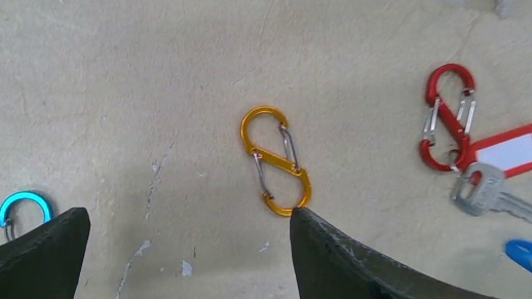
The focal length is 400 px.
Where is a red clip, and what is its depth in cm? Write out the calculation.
Pixel: (459, 131)
Endpoints: (445, 171), (450, 63)
Apparent size = √((450 − 445)² + (171 − 63)²) = 108 px
Actual size ≈ 5.1 cm
Depth = focal length × actual size / apparent size = 400 × 5.1 / 108 = 18.9 cm
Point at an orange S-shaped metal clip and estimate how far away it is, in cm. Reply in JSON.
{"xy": [261, 155], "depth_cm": 18.0}
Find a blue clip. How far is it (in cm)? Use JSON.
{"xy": [517, 251], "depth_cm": 19.0}
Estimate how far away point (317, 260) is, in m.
0.11
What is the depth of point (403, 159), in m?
0.19
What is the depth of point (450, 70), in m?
0.19
